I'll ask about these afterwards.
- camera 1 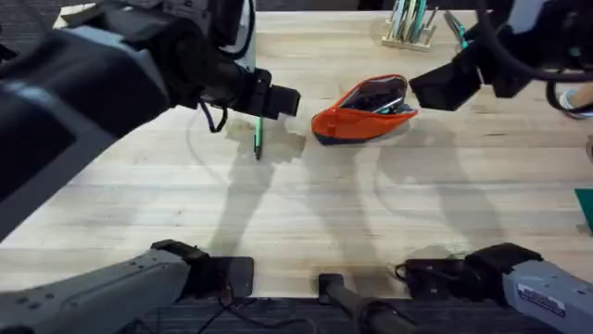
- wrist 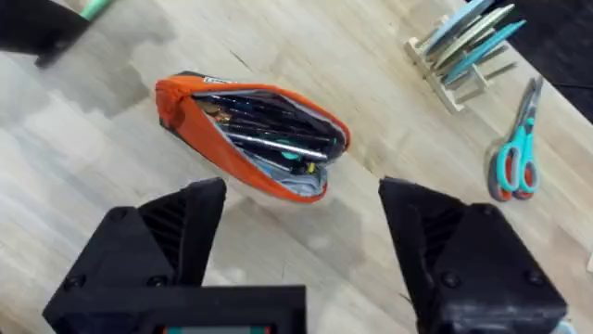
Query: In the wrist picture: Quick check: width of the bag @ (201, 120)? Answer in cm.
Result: 10.9cm or so.
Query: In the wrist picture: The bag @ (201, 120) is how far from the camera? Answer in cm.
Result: About 34.6cm from the camera.
